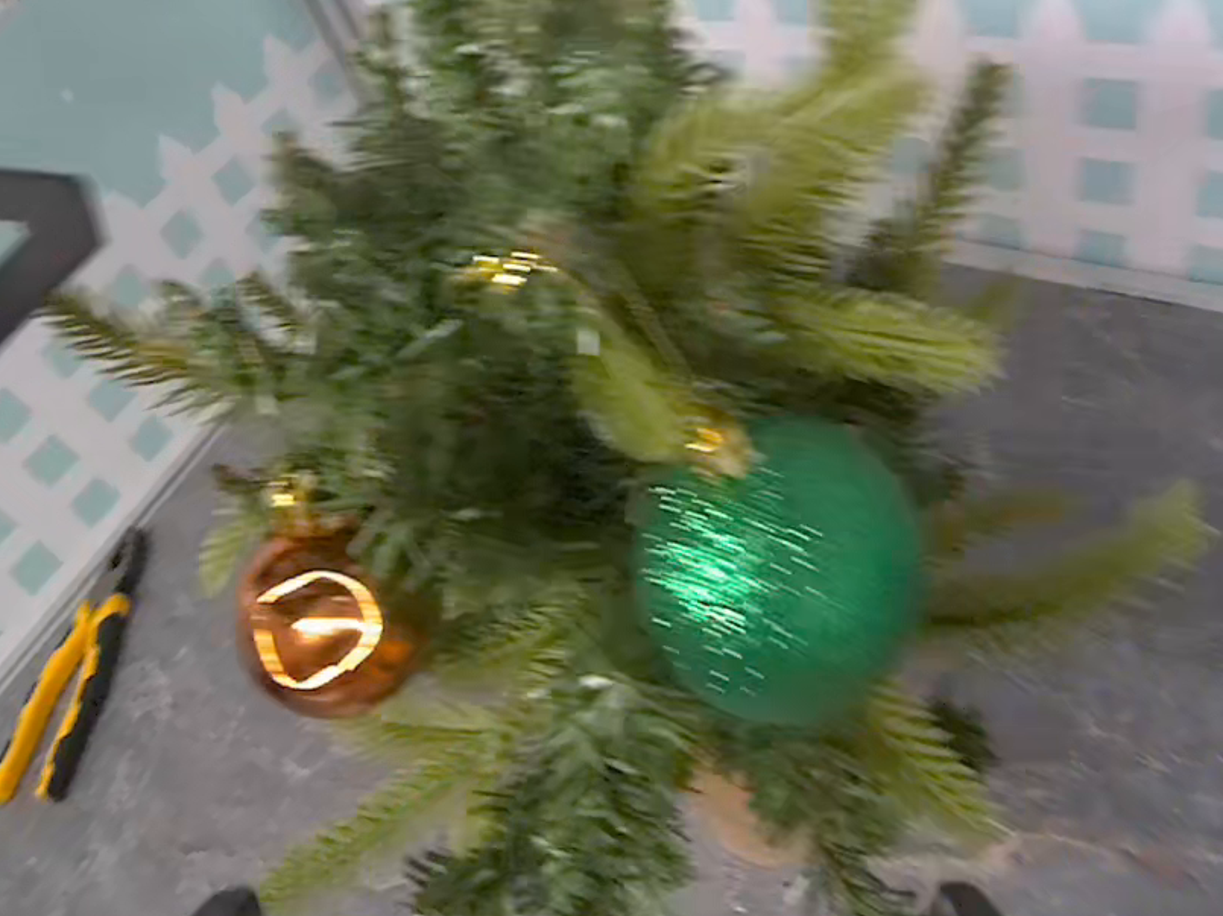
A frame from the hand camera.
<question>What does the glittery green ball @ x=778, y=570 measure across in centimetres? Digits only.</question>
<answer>5.7</answer>
